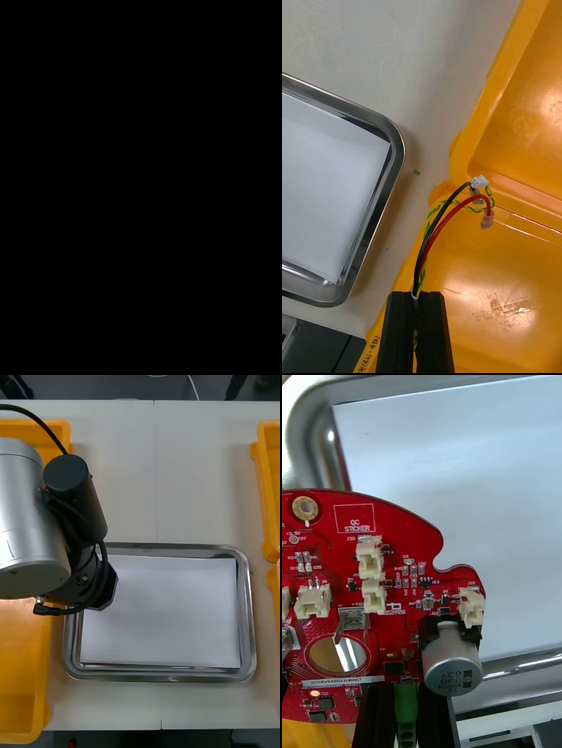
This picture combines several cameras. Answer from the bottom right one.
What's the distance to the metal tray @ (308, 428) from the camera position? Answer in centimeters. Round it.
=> about 15 cm
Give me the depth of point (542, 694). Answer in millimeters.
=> about 240 mm
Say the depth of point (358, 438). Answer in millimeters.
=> about 166 mm
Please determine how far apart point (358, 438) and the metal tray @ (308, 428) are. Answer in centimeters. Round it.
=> about 3 cm
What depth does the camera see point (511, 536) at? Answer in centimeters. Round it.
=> about 20 cm
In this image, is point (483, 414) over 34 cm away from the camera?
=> no
